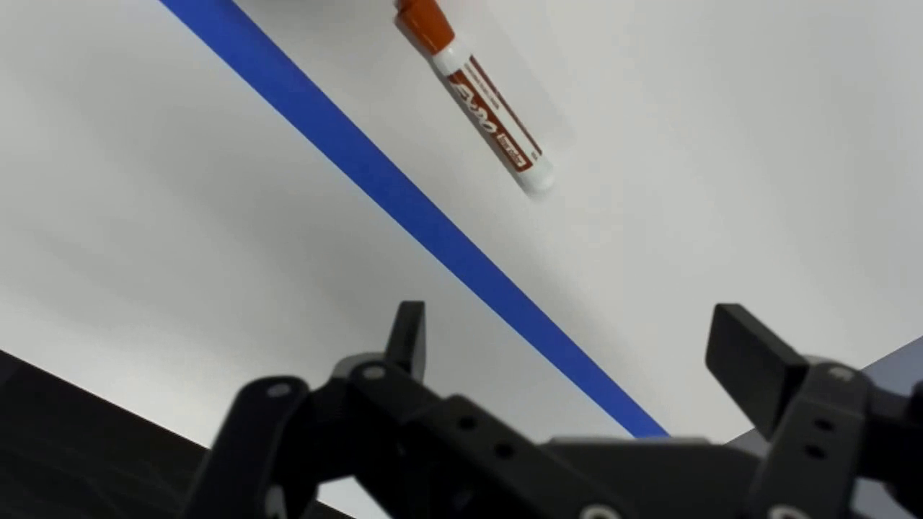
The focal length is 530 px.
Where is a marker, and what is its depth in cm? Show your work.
Location: (447, 45)
Edges: (462, 102), (491, 82)
Size in pixels = √((491 - 462)² + (102 - 82)²) = 35 px
Physical size ≈ 1.7 cm
Depth = focal length × physical size / size in pixels = 530 × 1.7 / 35 = 25.7 cm
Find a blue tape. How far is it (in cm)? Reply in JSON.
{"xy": [395, 189], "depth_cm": 30.1}
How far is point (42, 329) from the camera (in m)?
0.324
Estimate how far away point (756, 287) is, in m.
0.376
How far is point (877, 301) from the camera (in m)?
0.397
